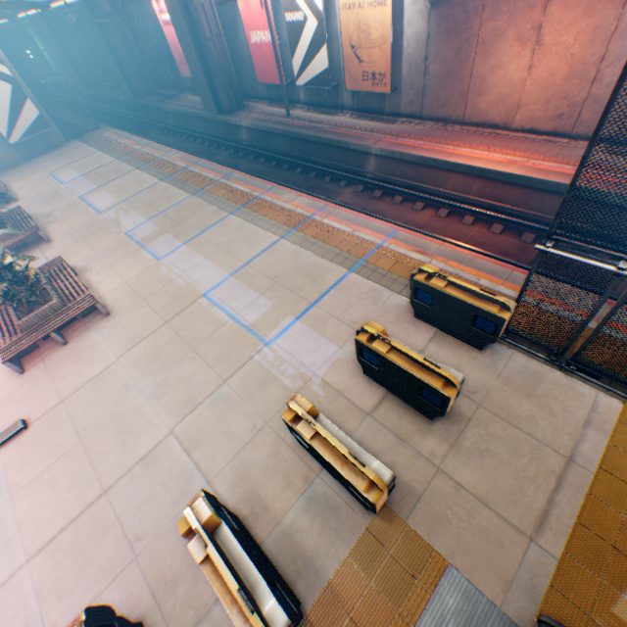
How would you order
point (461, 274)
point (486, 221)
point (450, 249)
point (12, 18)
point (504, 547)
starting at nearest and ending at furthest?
point (504, 547), point (461, 274), point (450, 249), point (486, 221), point (12, 18)

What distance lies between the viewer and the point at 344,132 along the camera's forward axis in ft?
51.6

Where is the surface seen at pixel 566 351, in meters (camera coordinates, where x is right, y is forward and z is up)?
(5.23, 6.47, -0.78)

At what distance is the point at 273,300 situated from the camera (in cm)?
884

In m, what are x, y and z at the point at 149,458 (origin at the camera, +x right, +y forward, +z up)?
(-3.39, 6.47, -3.00)

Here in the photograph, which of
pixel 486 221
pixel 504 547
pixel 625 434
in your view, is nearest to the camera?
pixel 504 547

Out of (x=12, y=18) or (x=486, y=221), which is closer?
(x=486, y=221)

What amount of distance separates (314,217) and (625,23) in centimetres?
1038

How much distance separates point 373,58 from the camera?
45.1ft

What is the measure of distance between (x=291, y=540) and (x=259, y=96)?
24569mm

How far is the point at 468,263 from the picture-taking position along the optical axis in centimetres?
855

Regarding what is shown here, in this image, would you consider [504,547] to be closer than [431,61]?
Yes

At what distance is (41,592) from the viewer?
5.29 metres

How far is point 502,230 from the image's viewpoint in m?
11.0

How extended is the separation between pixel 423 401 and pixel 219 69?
22663mm

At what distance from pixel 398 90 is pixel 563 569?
17263 millimetres

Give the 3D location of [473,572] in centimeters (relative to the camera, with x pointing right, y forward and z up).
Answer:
(232, 454, -376)

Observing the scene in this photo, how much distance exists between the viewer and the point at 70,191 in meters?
16.8

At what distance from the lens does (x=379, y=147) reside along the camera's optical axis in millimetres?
14008

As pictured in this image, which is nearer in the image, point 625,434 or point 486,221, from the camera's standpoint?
point 625,434

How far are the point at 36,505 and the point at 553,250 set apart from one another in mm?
10558

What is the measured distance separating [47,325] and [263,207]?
794cm

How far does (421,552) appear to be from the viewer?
4.78m
